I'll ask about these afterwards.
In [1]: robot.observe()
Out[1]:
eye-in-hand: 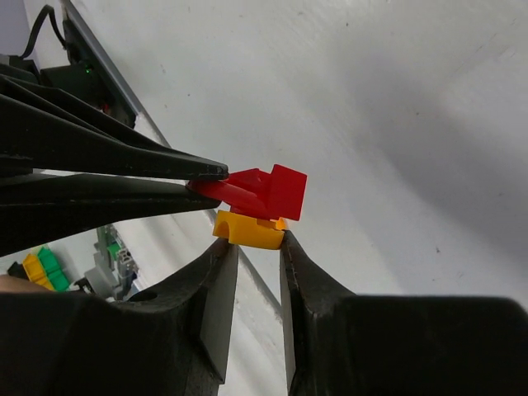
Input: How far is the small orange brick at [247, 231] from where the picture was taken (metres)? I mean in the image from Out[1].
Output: 0.117 metres
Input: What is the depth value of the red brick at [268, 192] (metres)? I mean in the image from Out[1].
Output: 0.124 metres
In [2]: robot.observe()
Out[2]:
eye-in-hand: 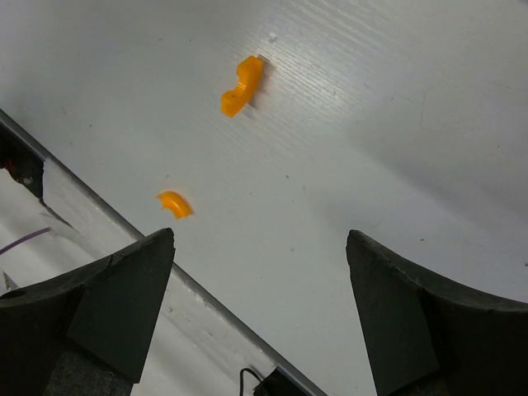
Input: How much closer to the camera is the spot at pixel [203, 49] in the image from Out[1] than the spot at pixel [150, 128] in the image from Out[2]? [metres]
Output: 0.050 metres
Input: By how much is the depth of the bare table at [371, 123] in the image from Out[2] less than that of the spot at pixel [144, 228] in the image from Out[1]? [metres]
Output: 0.442 metres
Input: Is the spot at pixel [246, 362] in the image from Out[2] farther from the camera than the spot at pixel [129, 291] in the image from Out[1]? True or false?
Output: false
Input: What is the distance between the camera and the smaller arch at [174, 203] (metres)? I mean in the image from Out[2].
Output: 0.331 metres
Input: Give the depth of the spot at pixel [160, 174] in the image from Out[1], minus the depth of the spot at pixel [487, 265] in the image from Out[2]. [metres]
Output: -0.096 metres
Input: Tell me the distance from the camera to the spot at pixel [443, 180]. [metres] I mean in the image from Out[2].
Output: 0.197 metres
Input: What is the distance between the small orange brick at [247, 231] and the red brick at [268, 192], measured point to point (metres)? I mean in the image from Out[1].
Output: 0.017 metres
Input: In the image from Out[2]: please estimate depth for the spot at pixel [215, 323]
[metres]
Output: 0.389 metres
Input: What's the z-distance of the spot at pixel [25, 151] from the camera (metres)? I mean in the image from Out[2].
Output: 0.444 metres
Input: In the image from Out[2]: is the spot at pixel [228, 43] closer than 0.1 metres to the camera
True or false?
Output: false
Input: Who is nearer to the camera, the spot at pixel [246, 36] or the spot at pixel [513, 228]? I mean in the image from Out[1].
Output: the spot at pixel [513, 228]
